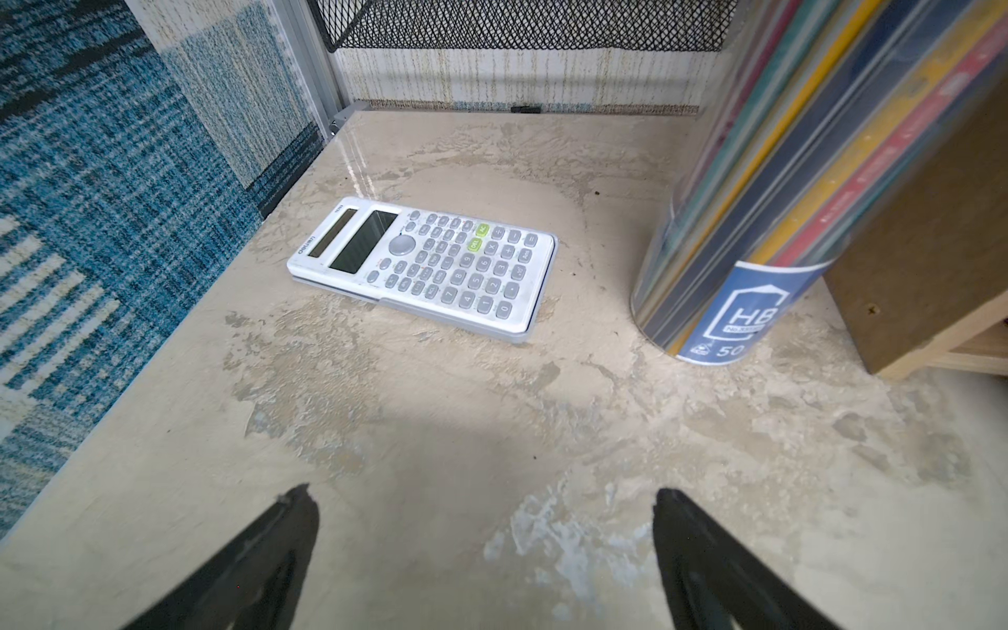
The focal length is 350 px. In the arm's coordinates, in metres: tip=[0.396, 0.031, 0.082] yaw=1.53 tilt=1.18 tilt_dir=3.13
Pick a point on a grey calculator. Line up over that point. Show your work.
Grey calculator: at (426, 269)
Where the gripper would land: (499, 549)
Error right in the picture ~ -0.043 m
Error up in the picture ~ 0.139 m
Picture right, in the arm's axes = (cos(yaw), sin(yaw)) = (cos(1.53), sin(1.53)) = (0.041, 0.999)
Picture up, in the arm's axes = (-sin(yaw), cos(yaw)) = (-0.999, 0.041)
Move = error right * picture right + error up * picture up = -0.043 * (0.041, 0.999) + 0.139 * (-0.999, 0.041) = (-0.141, -0.037) m
Goal = tip + move = (0.396, 0.031) + (-0.141, -0.037) = (0.255, -0.006) m
Length of the move = sqrt((-0.141)**2 + (-0.037)**2) = 0.146 m
Lined up before the move (within 0.02 m)? 0.146 >= 0.02, so no
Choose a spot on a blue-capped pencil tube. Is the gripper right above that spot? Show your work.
Blue-capped pencil tube: at (764, 218)
Where the gripper would land: (499, 549)
Error right in the picture ~ 0.100 m
Error up in the picture ~ 0.078 m
Picture right, in the arm's axes = (cos(yaw), sin(yaw)) = (cos(1.53), sin(1.53)) = (0.041, 0.999)
Picture up, in the arm's axes = (-sin(yaw), cos(yaw)) = (-0.999, 0.041)
Move = error right * picture right + error up * picture up = 0.100 * (0.041, 0.999) + 0.078 * (-0.999, 0.041) = (-0.074, 0.103) m
Goal = tip + move = (0.396, 0.031) + (-0.074, 0.103) = (0.322, 0.134) m
Length of the move = sqrt((-0.074)**2 + 0.103**2) = 0.127 m
Lined up (within 0.02 m)? 0.127 >= 0.02, so no
